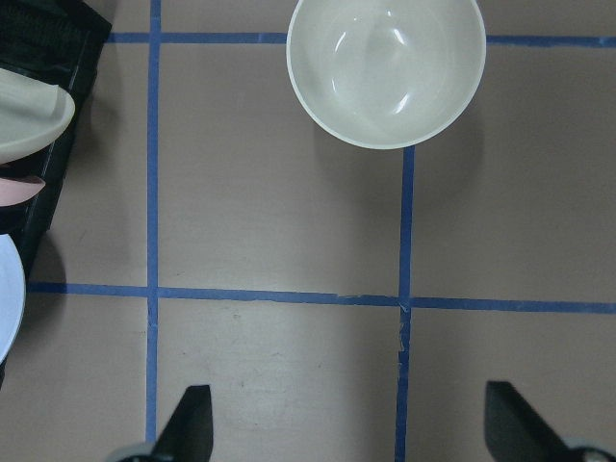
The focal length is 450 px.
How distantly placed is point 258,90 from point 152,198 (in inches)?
5.70

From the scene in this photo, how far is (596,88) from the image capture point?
404 millimetres

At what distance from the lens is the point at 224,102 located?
42.2 cm

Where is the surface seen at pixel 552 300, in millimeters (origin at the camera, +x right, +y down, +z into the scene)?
(223, 65, 411)

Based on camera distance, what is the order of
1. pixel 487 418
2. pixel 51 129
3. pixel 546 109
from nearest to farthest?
pixel 487 418 < pixel 51 129 < pixel 546 109

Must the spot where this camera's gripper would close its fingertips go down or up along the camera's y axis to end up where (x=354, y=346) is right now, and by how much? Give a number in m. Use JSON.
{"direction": "down", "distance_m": 0.052}

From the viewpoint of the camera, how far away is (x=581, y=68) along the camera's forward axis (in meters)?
0.40

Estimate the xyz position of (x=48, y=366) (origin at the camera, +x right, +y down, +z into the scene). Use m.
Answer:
(-0.261, 0.135, 0.440)

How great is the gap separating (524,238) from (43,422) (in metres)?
0.50

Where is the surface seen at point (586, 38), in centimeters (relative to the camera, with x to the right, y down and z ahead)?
(25.0, -17.4, 40.3)

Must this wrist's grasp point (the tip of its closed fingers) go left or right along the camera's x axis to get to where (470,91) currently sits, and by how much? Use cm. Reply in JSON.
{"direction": "right", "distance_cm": 10.9}

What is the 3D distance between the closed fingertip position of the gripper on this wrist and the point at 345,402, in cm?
28.6

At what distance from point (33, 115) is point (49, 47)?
0.07m

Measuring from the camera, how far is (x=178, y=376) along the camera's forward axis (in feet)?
1.42

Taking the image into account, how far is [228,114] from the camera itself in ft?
1.39

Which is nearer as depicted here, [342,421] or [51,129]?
[51,129]

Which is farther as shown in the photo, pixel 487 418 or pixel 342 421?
pixel 342 421

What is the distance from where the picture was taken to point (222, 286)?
428 millimetres

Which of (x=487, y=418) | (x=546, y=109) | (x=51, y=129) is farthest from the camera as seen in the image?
(x=546, y=109)

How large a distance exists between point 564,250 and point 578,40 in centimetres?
19.2

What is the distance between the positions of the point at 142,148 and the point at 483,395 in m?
0.40

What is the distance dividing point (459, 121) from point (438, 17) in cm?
9.2

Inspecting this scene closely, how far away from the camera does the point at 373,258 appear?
419 mm

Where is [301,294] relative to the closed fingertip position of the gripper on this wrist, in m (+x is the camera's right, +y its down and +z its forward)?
(-0.022, 0.002, 0.263)

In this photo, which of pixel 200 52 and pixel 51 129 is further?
pixel 200 52

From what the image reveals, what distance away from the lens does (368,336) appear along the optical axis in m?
0.42

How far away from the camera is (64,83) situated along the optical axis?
1.321 feet
